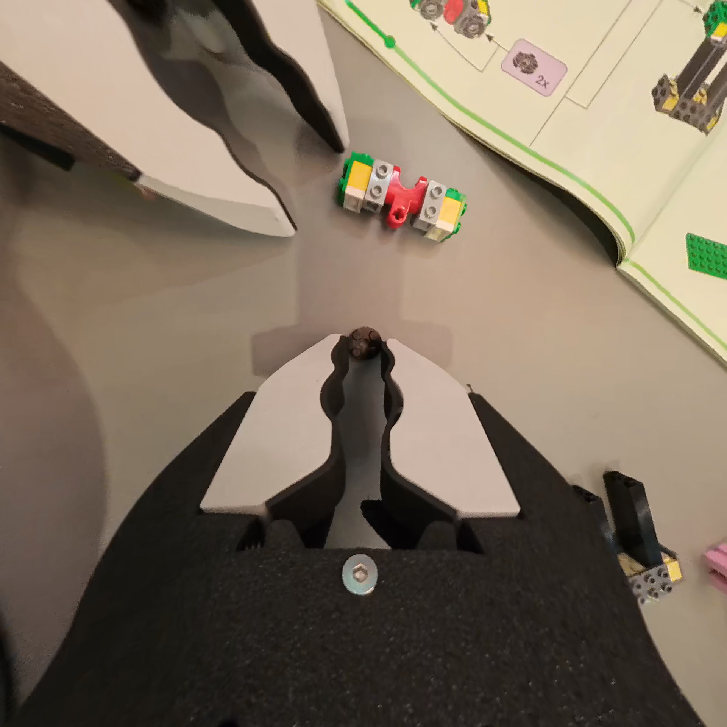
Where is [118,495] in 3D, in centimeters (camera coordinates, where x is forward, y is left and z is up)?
(14.2, 11.4, -6.1)

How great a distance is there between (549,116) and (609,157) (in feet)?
0.107

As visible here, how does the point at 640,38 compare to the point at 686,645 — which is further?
the point at 686,645

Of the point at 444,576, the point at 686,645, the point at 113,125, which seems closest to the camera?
the point at 444,576

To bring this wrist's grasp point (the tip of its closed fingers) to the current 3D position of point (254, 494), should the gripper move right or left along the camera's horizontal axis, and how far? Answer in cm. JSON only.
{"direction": "left", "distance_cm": 2.4}

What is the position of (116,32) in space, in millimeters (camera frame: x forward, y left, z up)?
(71, 57, 77)

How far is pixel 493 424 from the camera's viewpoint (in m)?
0.084

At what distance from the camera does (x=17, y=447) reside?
13.4 centimetres

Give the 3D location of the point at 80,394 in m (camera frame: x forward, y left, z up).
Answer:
(0.135, 0.125, -0.014)

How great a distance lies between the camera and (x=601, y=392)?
0.167m

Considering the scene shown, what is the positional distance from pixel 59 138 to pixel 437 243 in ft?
0.430

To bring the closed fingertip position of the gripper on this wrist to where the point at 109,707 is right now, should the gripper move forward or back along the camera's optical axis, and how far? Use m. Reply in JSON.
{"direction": "back", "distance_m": 0.106}

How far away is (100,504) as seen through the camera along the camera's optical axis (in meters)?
0.141

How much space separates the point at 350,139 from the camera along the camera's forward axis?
0.136 metres

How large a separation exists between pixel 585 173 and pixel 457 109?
6.4cm

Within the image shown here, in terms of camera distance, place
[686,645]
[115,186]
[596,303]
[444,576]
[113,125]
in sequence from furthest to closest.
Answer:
[686,645] > [596,303] > [115,186] > [113,125] > [444,576]

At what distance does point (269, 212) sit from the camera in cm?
11.3

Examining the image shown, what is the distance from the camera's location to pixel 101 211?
0.417ft

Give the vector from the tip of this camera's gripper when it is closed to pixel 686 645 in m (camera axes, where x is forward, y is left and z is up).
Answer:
(0.053, -0.207, -0.191)

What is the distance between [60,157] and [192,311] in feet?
0.200

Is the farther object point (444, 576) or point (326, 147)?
point (326, 147)

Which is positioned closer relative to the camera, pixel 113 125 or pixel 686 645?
pixel 113 125

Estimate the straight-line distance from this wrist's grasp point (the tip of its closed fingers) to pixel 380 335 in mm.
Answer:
9

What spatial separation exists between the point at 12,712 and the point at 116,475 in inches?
5.00

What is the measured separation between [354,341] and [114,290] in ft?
0.347

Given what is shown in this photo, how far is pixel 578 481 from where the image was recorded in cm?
17.2

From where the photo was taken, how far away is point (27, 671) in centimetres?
14.6
